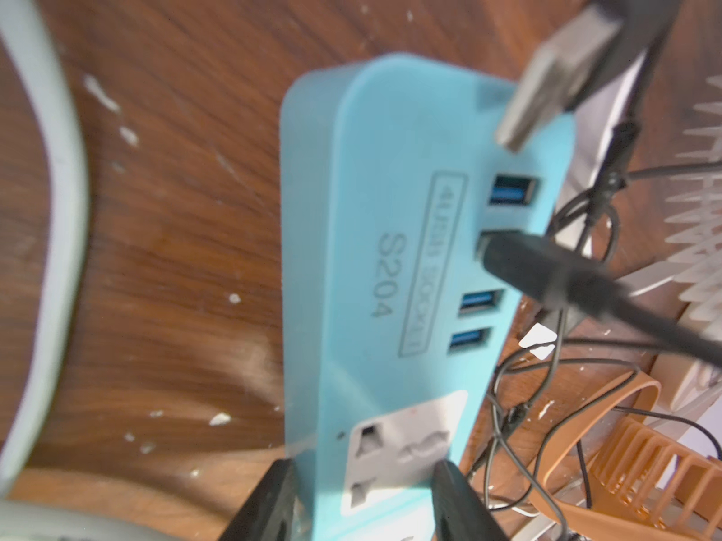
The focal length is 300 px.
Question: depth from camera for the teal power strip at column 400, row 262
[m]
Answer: 0.058 m

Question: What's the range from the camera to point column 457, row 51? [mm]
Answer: 80 mm

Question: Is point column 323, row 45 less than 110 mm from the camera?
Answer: yes

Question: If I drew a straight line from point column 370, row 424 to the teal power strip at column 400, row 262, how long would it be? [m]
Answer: 0.038 m

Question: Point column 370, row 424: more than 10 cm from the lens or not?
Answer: no

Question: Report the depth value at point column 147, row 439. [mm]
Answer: 79 mm

